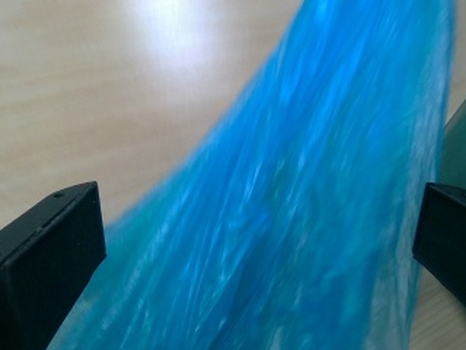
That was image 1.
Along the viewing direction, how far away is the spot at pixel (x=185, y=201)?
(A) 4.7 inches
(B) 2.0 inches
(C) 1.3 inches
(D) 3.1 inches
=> (A)
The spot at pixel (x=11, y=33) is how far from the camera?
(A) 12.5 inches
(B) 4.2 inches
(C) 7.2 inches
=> (C)
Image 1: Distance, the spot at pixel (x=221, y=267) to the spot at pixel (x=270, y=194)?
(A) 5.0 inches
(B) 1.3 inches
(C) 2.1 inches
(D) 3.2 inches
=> (B)
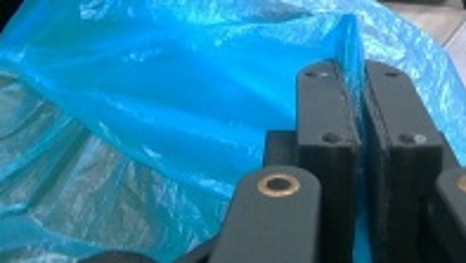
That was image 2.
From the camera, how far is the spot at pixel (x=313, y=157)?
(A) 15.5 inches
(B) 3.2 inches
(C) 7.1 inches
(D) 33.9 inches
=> (B)
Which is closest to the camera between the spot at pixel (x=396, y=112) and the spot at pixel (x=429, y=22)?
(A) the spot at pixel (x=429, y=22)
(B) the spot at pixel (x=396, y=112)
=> (B)
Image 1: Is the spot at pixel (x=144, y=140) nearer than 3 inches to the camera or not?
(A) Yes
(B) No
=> (B)
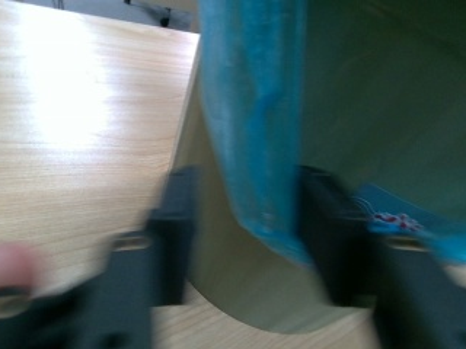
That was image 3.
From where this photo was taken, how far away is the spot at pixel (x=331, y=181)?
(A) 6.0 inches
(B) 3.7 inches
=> (B)
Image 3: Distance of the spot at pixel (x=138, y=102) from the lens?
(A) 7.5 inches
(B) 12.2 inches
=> (B)
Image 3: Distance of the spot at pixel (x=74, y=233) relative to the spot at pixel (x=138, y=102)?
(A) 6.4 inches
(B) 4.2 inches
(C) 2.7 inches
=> (A)
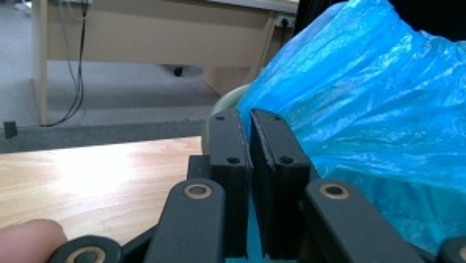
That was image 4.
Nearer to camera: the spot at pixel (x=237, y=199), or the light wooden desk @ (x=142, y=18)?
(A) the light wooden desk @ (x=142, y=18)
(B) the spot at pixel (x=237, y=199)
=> (B)
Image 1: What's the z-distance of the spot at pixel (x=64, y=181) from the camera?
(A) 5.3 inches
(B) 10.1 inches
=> (A)
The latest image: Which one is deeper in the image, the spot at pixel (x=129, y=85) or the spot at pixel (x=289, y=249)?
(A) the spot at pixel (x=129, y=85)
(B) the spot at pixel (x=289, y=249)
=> (A)
